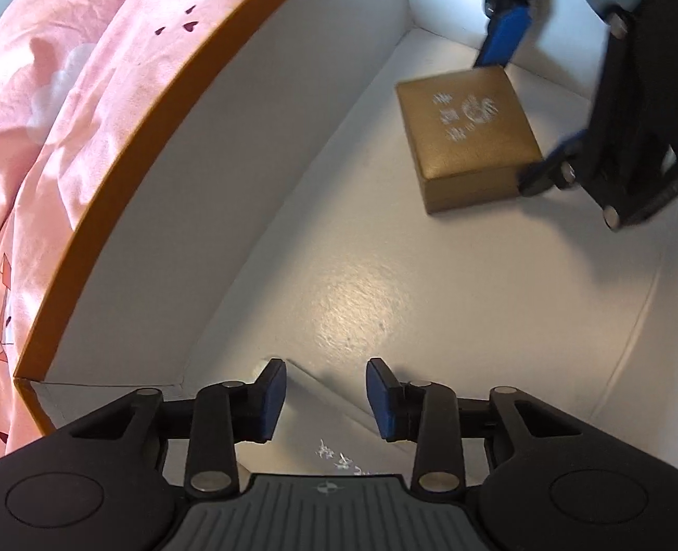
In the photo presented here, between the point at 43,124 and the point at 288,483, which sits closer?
the point at 288,483

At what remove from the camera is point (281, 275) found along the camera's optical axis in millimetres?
202

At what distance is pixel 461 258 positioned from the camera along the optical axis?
0.591 feet

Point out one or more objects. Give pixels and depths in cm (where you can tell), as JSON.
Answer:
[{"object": "gold case", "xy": [468, 136], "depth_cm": 15.6}, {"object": "orange-rimmed box", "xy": [157, 145]}]

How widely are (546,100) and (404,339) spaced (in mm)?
155

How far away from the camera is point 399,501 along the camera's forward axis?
0.056 meters

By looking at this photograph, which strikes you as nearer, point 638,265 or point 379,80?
point 638,265

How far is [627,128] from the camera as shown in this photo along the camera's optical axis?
0.277 feet

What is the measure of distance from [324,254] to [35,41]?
0.467 m

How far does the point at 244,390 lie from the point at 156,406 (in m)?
0.027

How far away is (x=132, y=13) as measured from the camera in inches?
11.80

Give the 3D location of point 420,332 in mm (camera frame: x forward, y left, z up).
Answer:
(179, -38, -26)

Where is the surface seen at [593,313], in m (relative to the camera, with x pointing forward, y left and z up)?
(0.158, -0.123, -0.018)

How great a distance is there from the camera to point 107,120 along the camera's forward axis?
0.786ft

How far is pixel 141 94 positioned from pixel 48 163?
15.1 centimetres

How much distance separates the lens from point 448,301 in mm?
178

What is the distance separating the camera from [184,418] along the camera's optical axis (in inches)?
3.52

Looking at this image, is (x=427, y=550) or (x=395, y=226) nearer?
(x=427, y=550)
